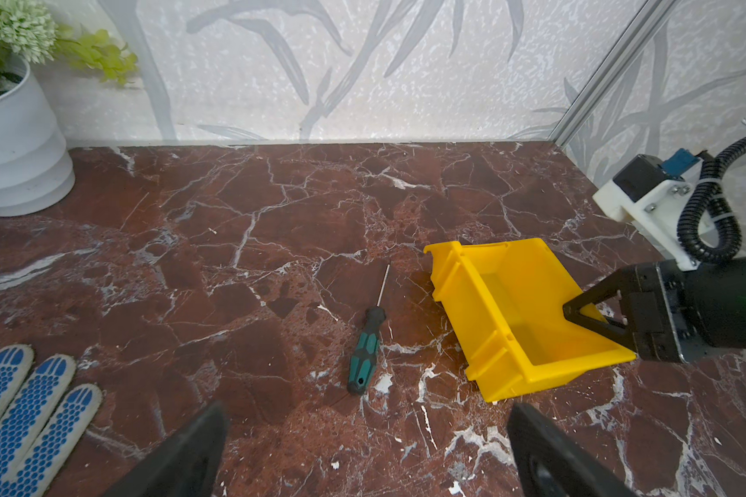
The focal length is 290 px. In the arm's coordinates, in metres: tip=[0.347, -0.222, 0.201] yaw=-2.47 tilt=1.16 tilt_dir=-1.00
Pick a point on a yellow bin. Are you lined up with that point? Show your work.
Yellow bin: at (470, 304)
Where the gripper would land if lowered vertically: (315, 476)
Gap right in the image ~ 0.136 m
Gap up in the image ~ 0.128 m
Image right, in the arm's axes = (cos(yaw), sin(yaw)) = (cos(-2.47), sin(-2.47)) = (-0.783, -0.622)
Image up, in the arm's axes = (-sin(yaw), cos(yaw)) = (0.622, -0.783)
Move = gap right * image right + gap up * image up = 0.136 * (-0.783, -0.622) + 0.128 * (0.622, -0.783) = (-0.027, -0.185) m
Target = tip + move = (0.347, -0.222) + (-0.027, -0.185) = (0.320, -0.407) m
Length of the move = sqrt((-0.027)**2 + (-0.185)**2) = 0.187 m
Lined up (within 0.02 m)? 0.187 >= 0.02, so no
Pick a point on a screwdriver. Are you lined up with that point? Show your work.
Screwdriver: at (365, 347)
Where the gripper would land if lowered vertically: (315, 476)
Gap right in the image ~ 0.037 m
Gap up in the image ~ 0.095 m
Image right, in the arm's axes = (cos(yaw), sin(yaw)) = (cos(-2.47), sin(-2.47)) = (-0.783, -0.622)
Image up, in the arm's axes = (-sin(yaw), cos(yaw)) = (0.622, -0.783)
Move = gap right * image right + gap up * image up = 0.037 * (-0.783, -0.622) + 0.095 * (0.622, -0.783) = (0.030, -0.097) m
Target = tip + move = (0.347, -0.222) + (0.030, -0.097) = (0.377, -0.319) m
Length of the move = sqrt(0.030**2 + (-0.097)**2) = 0.102 m
Lined up (within 0.02 m)? 0.102 >= 0.02, so no
